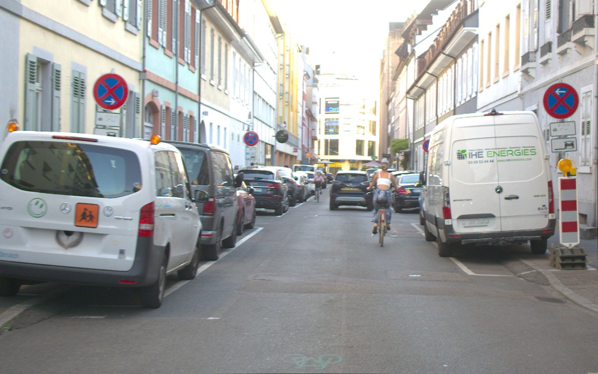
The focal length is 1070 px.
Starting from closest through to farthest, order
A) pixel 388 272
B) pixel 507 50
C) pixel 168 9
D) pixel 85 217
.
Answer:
pixel 85 217, pixel 388 272, pixel 168 9, pixel 507 50

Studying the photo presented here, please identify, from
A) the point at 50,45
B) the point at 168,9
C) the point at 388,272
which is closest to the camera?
the point at 388,272

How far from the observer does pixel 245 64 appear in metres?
54.6

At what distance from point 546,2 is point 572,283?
18.7m

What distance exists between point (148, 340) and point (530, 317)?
15.0 feet

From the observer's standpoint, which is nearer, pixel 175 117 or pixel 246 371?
pixel 246 371

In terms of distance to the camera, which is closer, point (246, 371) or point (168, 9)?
point (246, 371)

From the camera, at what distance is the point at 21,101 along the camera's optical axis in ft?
60.7

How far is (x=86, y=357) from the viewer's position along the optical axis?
8.96m

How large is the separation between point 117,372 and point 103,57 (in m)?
16.9

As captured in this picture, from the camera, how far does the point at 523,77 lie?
37.5 m

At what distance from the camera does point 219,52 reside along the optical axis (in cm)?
4438

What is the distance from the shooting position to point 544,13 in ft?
112

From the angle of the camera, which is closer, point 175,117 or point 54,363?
point 54,363

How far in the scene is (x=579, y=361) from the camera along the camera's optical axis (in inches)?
368

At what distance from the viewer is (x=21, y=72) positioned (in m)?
18.5

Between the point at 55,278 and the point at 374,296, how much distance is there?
447cm

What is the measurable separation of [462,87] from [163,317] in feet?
163

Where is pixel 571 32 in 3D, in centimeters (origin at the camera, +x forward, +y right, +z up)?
(2871, 737, 403)

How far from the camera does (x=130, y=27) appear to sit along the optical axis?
27.1 metres

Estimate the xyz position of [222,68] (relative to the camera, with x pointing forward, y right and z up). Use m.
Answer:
(45.99, -3.20, 4.91)

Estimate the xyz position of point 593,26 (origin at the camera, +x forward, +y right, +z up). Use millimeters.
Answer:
(25390, 7063, 3699)

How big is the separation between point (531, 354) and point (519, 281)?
7057 millimetres
